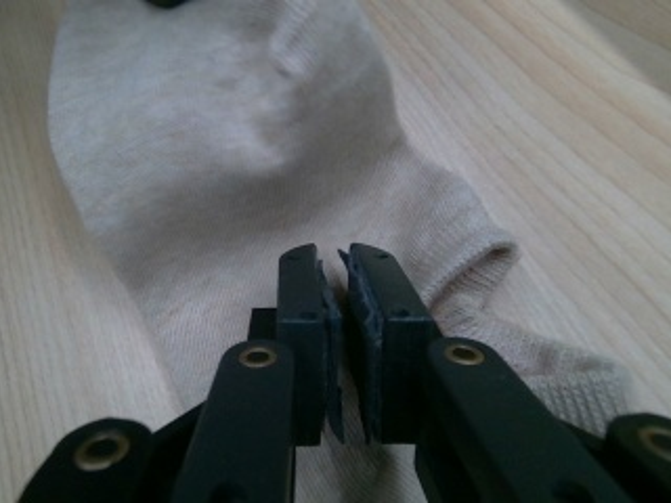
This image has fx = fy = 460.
- How much distance separates the camera from the spot at <615, 468>? Use centimeters. Roughly is fine. Spell it out.
- Six centimetres
- How much distance separates the camera from the spot at <315, 147>? Use centimeters. Roughly is fine. Spell it out.
- Twelve centimetres
- How much distance separates the camera from the spot at <370, 468>? Use centimeters. Roughly is fine. Spell it out.
- Ten centimetres
- How much distance separates the camera from the spot at <401, 409>? Use centimeters. Roughly is fine. Spell it out.
- Seven centimetres
- How much distance separates the camera from the spot at <546, 126>? Use centimeters. Roughly is fine. Spell it out.
- Fourteen centimetres
- How much distance separates the camera from the spot at <305, 407>? Use centimeters. Roughly is fine. Spell it out.
- Seven centimetres
- Between the spot at <315, 147> and the spot at <370, 468>, how far is it? Use centimeters. Roughly is fine. Spell it out.
- Eight centimetres
- Can you tell how far the spot at <221, 277> is from the camera? Use centimeters. Roughly is fine. Spell it out.
- Eleven centimetres
